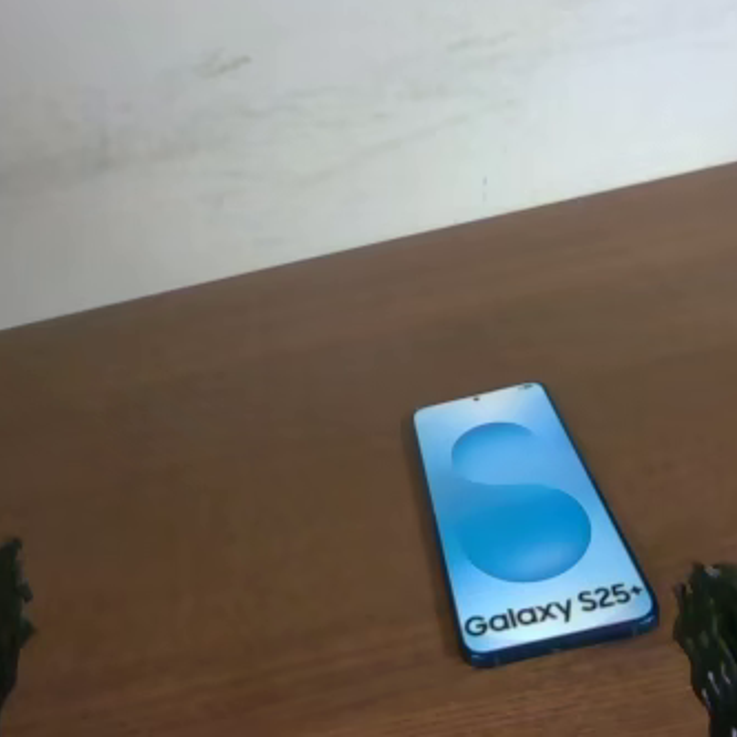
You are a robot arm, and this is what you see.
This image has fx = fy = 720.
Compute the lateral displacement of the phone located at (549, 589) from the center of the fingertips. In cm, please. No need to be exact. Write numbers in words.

seven centimetres to the right

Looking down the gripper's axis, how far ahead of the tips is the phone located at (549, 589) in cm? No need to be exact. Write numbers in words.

fourteen centimetres

